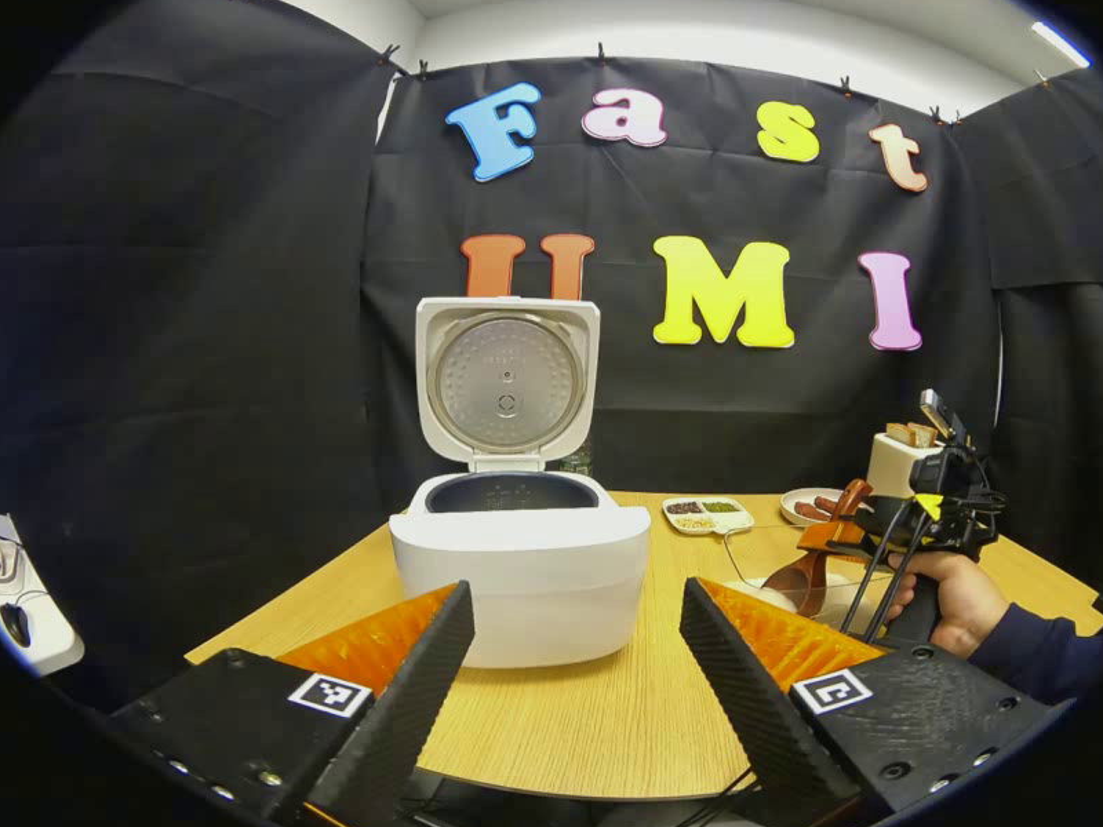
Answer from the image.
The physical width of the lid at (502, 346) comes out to 22 cm.
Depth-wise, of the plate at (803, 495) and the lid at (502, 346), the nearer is the lid.
